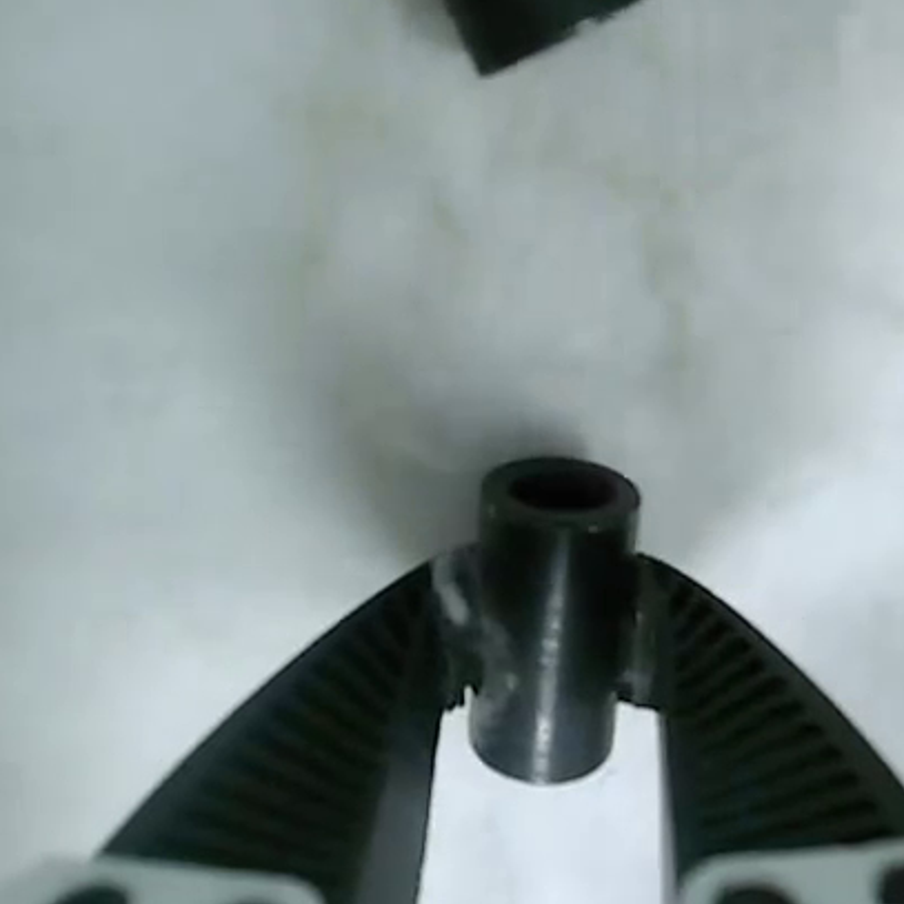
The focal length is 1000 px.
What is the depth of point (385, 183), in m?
0.124
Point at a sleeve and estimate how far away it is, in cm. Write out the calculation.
Position in the image: (554, 663)
Opposite edges: (531, 461), (550, 784)
Span in the image = sqrt((550 - 531)^2 + (784 - 461)^2) = 324 px
Physical span: about 4.1 cm
Distance = focal length * physical span / span in the image = 1000 * 4.1 / 324 = 12.7 cm
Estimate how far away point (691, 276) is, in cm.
13.1
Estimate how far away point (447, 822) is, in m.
0.168
